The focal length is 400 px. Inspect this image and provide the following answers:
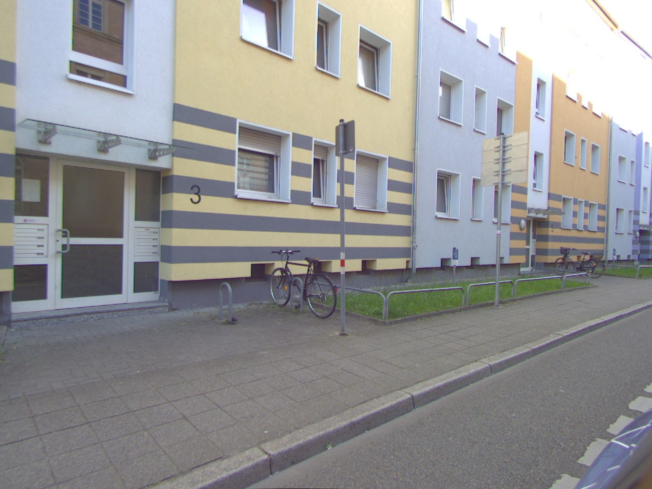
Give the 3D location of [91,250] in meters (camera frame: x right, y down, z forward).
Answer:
(-3.54, 0.08, 5.88)

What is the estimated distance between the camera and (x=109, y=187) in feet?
24.9

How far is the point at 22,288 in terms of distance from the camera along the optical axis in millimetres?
5342

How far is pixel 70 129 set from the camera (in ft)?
17.5

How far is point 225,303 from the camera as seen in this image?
23.6 ft

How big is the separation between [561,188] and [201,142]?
16388 millimetres

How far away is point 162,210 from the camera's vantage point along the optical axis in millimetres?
6627

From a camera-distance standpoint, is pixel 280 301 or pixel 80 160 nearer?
pixel 80 160

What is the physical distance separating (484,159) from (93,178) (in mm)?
8027

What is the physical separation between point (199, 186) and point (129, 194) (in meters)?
1.10

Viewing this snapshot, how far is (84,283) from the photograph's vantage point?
5.84 meters

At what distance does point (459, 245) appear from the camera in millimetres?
12699

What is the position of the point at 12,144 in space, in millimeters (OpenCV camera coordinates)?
(-3946, -1215, 4820)

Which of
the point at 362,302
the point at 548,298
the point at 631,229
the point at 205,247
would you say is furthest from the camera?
the point at 631,229

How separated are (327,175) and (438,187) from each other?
540cm

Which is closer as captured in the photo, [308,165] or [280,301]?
[280,301]

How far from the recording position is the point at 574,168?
61.1 ft

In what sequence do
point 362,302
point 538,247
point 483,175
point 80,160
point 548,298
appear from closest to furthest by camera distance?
point 80,160
point 362,302
point 483,175
point 548,298
point 538,247

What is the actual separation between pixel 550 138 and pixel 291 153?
44.0 ft

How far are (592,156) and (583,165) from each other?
127 cm

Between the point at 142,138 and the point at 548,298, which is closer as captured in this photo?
the point at 142,138

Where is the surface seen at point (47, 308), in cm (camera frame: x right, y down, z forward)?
(-399, 88, 555)

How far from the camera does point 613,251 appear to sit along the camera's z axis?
73.5 feet
